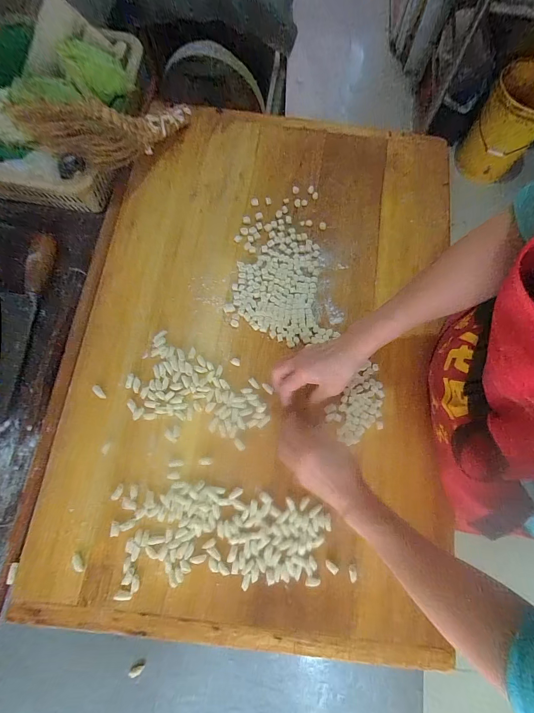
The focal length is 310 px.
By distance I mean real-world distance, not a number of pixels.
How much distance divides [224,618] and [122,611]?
137mm

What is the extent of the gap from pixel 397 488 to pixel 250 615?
266mm

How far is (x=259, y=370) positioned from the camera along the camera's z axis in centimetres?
49.7

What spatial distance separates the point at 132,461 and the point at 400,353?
440 mm

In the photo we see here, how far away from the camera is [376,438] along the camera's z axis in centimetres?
45.2

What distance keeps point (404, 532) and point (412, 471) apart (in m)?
0.14

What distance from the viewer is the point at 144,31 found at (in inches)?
37.62

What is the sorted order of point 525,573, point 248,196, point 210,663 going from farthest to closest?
1. point 248,196
2. point 210,663
3. point 525,573

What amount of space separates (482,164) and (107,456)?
2.24 m

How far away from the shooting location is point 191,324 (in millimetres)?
523

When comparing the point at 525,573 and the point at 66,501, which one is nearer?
the point at 525,573

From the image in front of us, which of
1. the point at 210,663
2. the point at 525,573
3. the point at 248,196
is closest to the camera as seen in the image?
the point at 525,573

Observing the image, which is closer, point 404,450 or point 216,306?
point 404,450

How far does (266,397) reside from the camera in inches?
18.85

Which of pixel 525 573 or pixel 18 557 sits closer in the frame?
pixel 525 573

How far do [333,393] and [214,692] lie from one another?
1.458 feet

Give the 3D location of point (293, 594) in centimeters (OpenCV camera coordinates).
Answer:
(3.8, 32.8, 40.1)

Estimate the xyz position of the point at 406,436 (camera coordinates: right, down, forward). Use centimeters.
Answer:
(21.5, 12.3, 44.8)

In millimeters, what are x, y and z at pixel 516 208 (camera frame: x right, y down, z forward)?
(244, -142, 291)

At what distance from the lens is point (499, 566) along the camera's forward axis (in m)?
0.35

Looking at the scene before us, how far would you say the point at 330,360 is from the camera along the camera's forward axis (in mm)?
388

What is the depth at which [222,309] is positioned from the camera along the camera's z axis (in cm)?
52.8

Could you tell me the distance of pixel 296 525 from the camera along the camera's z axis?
425 millimetres
